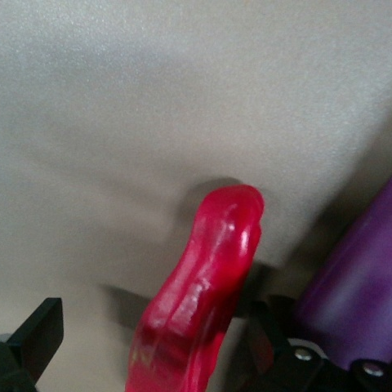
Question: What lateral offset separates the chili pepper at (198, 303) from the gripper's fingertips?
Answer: Right by 1.9 cm.

